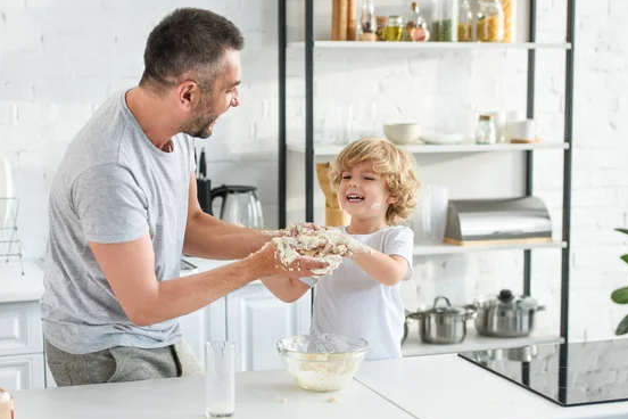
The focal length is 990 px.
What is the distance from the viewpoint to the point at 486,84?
167 inches

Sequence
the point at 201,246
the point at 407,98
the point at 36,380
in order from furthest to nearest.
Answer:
the point at 407,98, the point at 36,380, the point at 201,246

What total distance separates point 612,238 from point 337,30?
5.52ft

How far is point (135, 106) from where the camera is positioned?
7.44 feet

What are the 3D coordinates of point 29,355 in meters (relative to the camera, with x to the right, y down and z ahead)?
(-0.92, 0.47, 3.19)

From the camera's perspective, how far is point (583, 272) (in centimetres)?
450

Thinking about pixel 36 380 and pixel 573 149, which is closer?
pixel 36 380

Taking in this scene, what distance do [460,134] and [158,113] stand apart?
6.26ft

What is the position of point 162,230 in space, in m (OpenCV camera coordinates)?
(-0.36, 0.05, 2.33)

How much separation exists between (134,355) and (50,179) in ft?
5.21

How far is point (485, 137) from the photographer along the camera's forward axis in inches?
156

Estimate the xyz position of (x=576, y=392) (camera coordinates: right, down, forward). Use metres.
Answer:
(0.56, 0.39, 2.13)

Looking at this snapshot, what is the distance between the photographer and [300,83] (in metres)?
3.96

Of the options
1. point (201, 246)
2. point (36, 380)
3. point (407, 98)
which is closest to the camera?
point (201, 246)

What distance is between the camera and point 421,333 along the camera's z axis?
3990 millimetres

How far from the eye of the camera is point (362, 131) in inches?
159

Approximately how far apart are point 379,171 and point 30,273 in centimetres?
134

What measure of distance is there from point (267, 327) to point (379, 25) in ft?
4.10

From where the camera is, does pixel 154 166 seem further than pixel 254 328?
No

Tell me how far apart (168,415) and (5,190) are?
178 centimetres

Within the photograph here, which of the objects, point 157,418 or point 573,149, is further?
point 573,149

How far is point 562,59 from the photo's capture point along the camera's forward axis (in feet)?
14.2

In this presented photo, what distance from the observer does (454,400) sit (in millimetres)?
2083
